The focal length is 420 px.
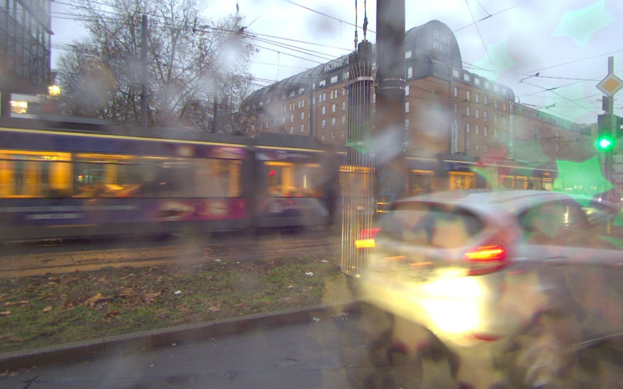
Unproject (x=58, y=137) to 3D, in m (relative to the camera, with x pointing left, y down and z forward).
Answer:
(6.73, -1.47, 10.66)

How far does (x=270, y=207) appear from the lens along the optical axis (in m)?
14.5

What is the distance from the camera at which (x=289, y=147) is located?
15005 mm

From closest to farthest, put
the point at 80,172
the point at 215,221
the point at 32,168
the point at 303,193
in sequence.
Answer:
1. the point at 32,168
2. the point at 80,172
3. the point at 215,221
4. the point at 303,193

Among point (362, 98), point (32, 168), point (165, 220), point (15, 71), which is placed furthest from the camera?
point (15, 71)

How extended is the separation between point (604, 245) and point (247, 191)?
1114cm

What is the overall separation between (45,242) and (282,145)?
309 inches

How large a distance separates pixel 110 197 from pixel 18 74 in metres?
29.5

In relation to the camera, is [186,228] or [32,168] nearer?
[32,168]

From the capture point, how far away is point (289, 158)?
1470cm

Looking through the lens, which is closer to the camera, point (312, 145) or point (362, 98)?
point (362, 98)

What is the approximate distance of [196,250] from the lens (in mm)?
12882

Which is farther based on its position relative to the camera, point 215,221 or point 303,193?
point 303,193

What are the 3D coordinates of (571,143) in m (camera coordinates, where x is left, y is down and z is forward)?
(-6.55, -1.26, 10.93)

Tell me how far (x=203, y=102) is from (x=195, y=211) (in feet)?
95.6

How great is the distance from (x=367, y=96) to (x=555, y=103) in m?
7.31

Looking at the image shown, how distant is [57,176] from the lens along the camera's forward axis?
10651 mm

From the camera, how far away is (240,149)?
13843mm

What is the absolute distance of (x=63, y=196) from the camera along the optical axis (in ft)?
35.3

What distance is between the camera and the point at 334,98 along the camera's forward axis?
6.19m

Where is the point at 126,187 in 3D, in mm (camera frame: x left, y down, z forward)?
(5332, -193, 11687)

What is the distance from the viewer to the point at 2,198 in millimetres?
9937

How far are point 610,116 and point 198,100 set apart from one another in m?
32.8
